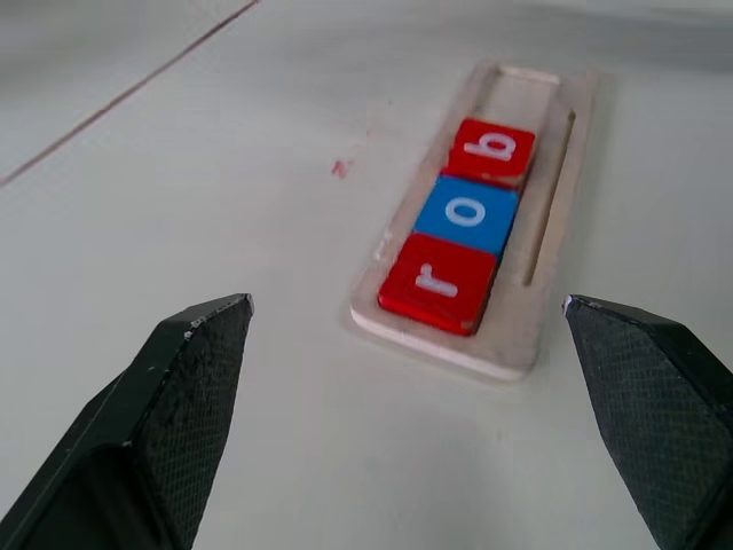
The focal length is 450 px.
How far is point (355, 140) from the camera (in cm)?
19.3
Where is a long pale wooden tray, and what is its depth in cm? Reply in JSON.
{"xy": [545, 103], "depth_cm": 20.6}
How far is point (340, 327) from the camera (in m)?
0.142
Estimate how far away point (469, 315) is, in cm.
13.8
